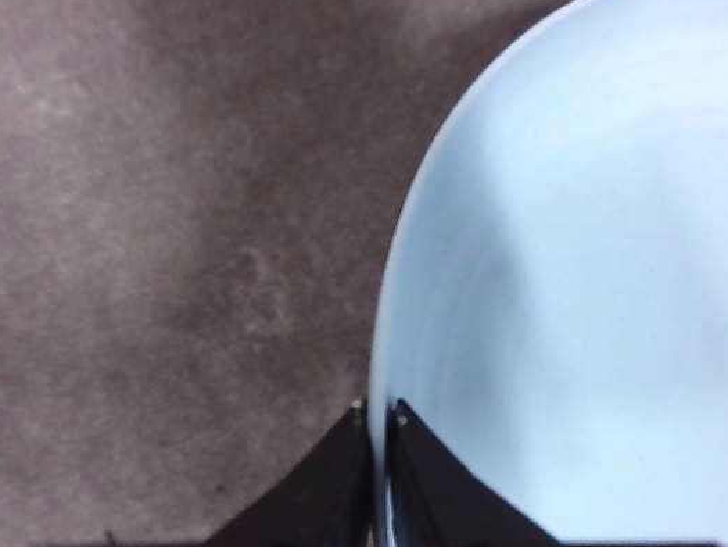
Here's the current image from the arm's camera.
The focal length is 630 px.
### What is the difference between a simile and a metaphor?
A simile compares things using words such as "like" or "as", while a metaphor describes one thing as if it were another.

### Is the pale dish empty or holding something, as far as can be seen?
Empty in the visible part

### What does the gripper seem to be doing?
It seems to be grasping or releasing a pale, round dish by its rim.

### distance camera the point at (179, 127)
16.9 cm.

### What's the depth of the plate seen at (606, 281) in this frame?
16.0 cm.

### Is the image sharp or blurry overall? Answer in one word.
Blurry

